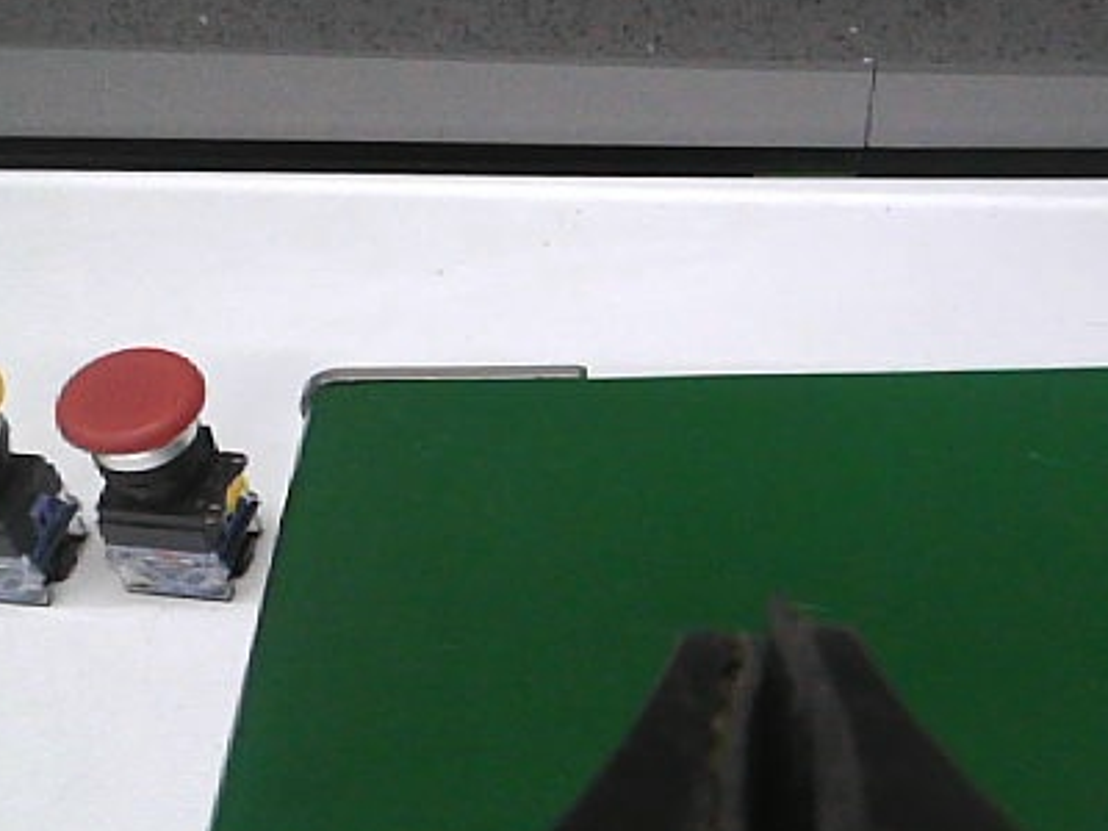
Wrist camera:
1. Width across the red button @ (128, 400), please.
38 millimeters wide.
